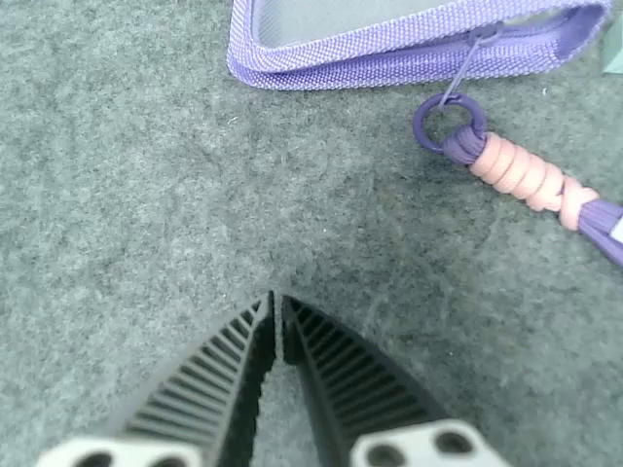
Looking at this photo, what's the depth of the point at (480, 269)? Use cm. 15.1 centimeters.
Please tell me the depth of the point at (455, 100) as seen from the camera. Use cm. 15.1 centimeters.
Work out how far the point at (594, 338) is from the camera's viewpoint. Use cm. 14.5 centimeters.
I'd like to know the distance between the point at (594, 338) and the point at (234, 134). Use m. 0.142 meters.
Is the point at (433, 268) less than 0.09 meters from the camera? No.
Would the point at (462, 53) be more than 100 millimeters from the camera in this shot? Yes.
